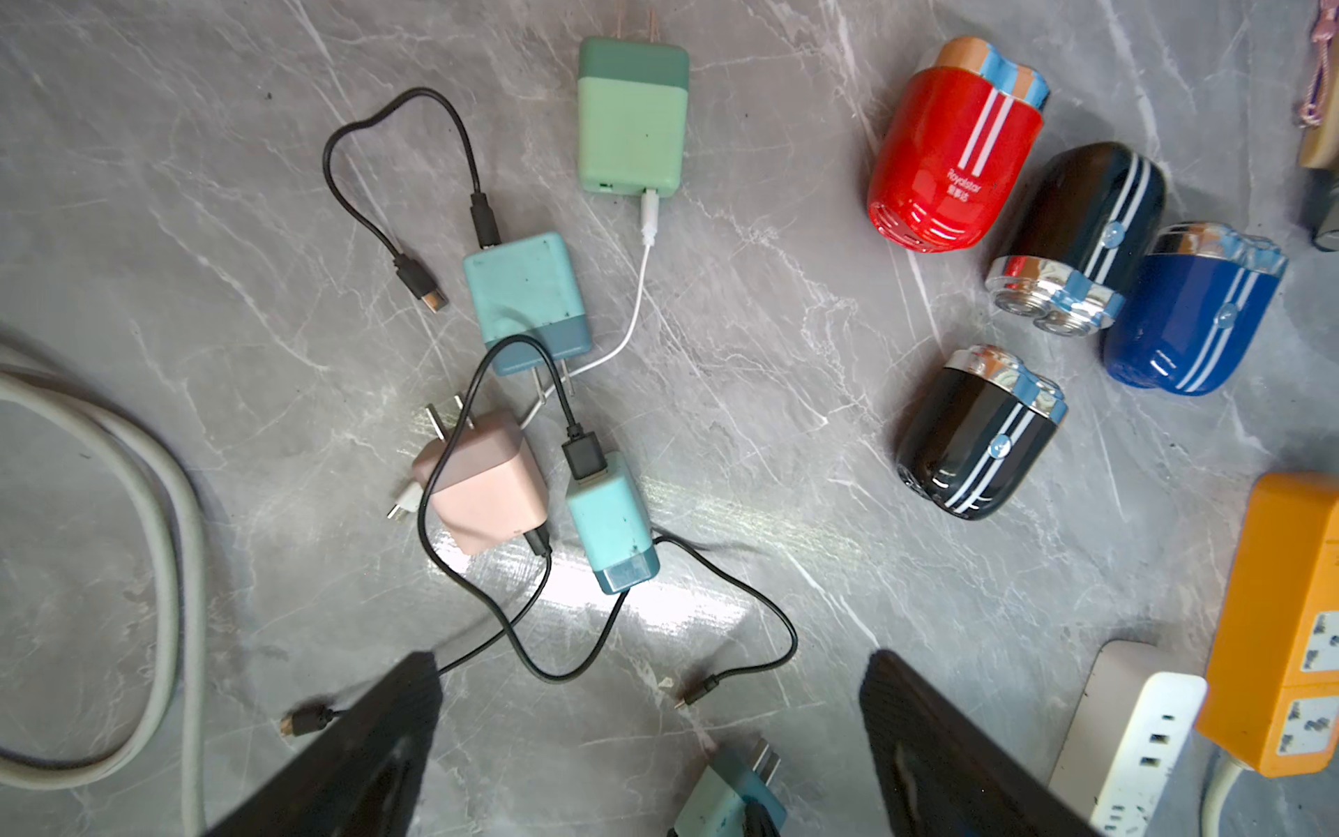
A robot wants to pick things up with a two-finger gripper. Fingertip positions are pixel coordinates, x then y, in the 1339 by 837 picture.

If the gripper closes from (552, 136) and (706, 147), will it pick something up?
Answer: Yes

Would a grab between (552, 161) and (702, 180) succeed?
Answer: Yes

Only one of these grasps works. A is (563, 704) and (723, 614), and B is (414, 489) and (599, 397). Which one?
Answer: B

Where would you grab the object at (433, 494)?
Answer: [[444, 535], [609, 417]]

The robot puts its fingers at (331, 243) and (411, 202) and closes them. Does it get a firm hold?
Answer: Yes

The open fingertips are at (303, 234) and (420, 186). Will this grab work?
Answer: Yes

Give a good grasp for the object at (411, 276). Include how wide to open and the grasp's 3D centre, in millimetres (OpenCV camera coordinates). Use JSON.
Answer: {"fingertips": [[333, 241], [414, 213]], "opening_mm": 35, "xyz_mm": [-115, -71, 193]}

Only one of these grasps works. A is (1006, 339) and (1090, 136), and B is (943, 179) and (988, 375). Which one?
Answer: A

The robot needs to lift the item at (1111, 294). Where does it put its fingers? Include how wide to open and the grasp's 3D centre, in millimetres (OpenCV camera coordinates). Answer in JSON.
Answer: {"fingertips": [[1032, 347], [1068, 140]], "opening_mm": 86, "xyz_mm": [185, -72, 219]}

